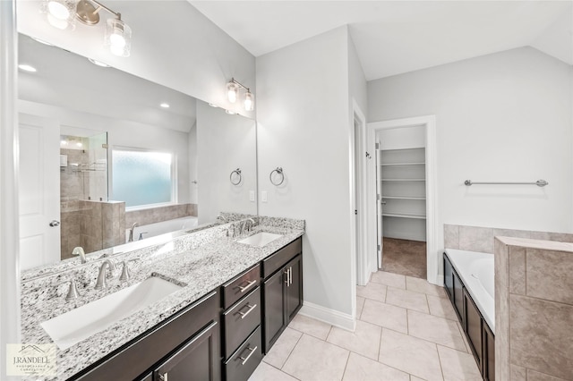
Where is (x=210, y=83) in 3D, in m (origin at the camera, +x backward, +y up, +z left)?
(-1.97, 0.96, 0.68)

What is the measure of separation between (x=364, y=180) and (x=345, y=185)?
94 centimetres

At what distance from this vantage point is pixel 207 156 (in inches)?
79.7

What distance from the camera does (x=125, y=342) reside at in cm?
81

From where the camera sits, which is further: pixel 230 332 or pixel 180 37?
pixel 180 37

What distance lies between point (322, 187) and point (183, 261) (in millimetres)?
1339

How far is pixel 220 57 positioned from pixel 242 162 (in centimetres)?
100

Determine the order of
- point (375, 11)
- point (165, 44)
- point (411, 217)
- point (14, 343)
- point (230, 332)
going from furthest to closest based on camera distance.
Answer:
1. point (411, 217)
2. point (375, 11)
3. point (165, 44)
4. point (230, 332)
5. point (14, 343)

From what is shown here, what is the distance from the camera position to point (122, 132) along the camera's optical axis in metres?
1.40

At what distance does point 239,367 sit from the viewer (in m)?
1.39

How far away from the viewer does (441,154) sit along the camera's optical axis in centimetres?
279

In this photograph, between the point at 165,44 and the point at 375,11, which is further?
the point at 375,11

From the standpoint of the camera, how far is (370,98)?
3225 mm

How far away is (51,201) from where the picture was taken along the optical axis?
3.54ft

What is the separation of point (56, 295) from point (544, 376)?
84.7 inches

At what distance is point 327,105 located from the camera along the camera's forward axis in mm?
2094

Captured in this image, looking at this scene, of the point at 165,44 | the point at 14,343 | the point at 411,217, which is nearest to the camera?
the point at 14,343

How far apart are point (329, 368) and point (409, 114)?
301 centimetres

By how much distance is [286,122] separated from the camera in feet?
7.58

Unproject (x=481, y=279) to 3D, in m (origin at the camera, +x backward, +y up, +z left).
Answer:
(-2.26, -0.91, -2.00)

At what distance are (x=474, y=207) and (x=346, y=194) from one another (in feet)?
6.04

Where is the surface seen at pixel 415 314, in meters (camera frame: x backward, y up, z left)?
(-2.24, -1.26, -1.31)

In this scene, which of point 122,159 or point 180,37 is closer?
point 122,159
